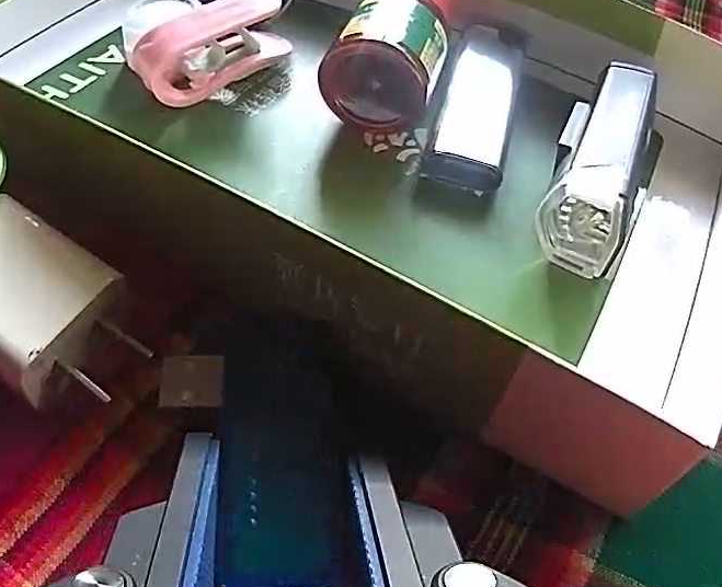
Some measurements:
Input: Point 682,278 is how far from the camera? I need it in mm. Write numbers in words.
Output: one hundred sixty-seven millimetres
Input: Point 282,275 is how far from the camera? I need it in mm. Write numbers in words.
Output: one hundred thirty-two millimetres
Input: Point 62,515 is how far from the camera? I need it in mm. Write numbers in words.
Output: one hundred eighteen millimetres
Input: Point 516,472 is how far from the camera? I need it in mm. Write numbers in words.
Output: one hundred thirty-two millimetres
